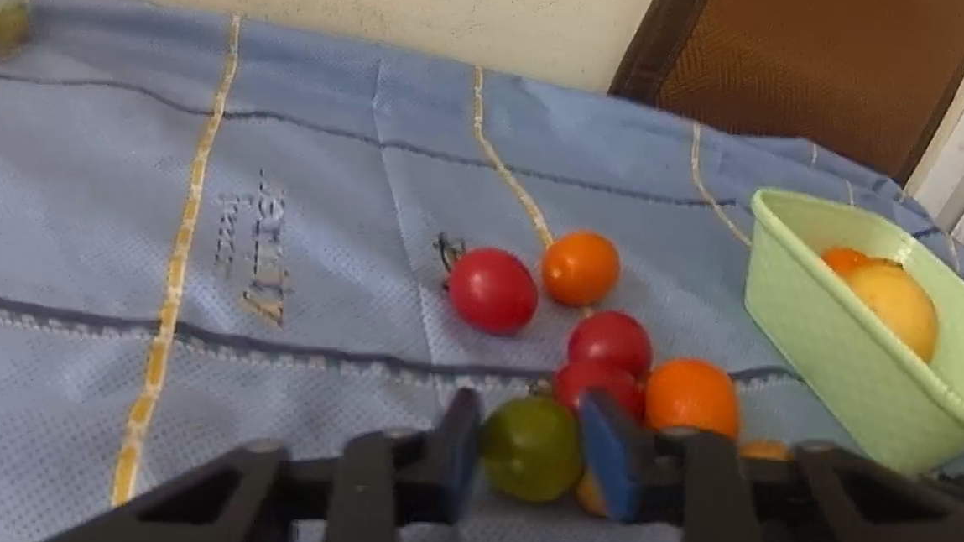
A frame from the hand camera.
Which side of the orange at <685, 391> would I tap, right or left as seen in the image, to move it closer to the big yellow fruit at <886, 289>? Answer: left
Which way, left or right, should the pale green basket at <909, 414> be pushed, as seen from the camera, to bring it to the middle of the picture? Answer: left
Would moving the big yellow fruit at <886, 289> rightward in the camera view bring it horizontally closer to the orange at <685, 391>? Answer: no
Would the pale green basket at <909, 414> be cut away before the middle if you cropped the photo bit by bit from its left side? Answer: no
